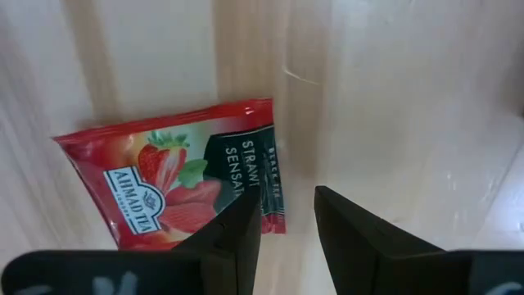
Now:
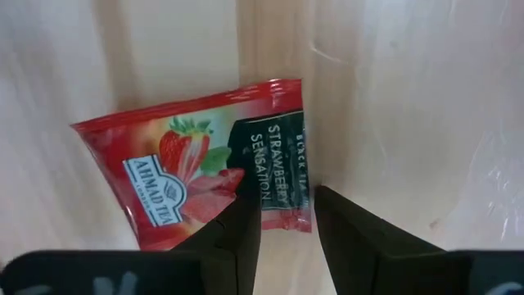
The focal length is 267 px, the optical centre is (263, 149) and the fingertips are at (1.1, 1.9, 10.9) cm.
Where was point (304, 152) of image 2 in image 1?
[277, 163]
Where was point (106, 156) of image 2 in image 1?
[87, 167]
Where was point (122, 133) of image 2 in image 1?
[102, 145]
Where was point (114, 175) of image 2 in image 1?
[94, 185]
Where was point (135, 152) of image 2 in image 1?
[115, 163]
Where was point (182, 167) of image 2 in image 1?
[161, 178]
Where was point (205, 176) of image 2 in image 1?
[182, 187]
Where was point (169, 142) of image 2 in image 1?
[148, 154]
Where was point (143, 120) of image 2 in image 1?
[123, 134]
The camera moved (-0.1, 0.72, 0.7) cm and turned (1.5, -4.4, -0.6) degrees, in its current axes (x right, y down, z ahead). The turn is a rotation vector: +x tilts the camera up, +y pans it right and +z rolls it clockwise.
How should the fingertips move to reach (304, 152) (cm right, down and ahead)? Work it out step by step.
In image 1: (277, 163)
Lens distortion: small
Corrected for the turn = (277, 163) rotated by (-1.5, 4.4, 0.6) degrees = (298, 170)
Parallax in y = 170 − 152 = 18 px
Pixels from centre = 170 − 149 = 21 px
Depth = (focal length × move down − pixels from centre × move ahead) / parallax = (267 × 0.72 − 21 × 0.7) / 18 = (192.24 − 14.7) / 18 = 177.54 / 18 = 9.9 cm
Right of the camera = (x − centre x) × depth / focal length = (304 − 263) × 9.9 / 267 = 1.5 cm
Down from the camera = (y − centre y) × depth / focal length = (152 − 149) × 9.9 / 267 = 0.1 cm
Offset = (right, down, depth) − fingertips = (1.5, 0.1, 9.9) − (1.1, 1.9, 10.9) = (0.4, -1.8, -1.0) cm
Between the fingers? no
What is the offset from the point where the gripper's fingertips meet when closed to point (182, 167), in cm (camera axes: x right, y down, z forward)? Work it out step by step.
In image 1: (161, 178)
Lens distortion: small
Corrected for the turn = (161, 178) rotated by (-1.5, 4.4, 0.6) degrees = (183, 183)
Parallax in y = 183 − 167 = 16 px
Pixels from centre = 183 − 149 = 34 px
Depth = (focal length × move down − pixels from centre × move ahead) / parallax = (267 × 0.72 − 34 × 0.7) / 16 = (192.24 − 23.8) / 16 = 168.44 / 16 = 10.5 cm
Right of the camera = (x − centre x) × depth / focal length = (182 − 263) × 10.5 / 267 = -3.2 cm
Down from the camera = (y − centre y) × depth / focal length = (167 − 149) × 10.5 / 267 = 0.7 cm
Offset = (right, down, depth) − fingertips = (-3.2, 0.7, 10.5) − (1.1, 1.9, 10.9) = (-4.3, -1.2, -0.4) cm
Between the fingers? maybe
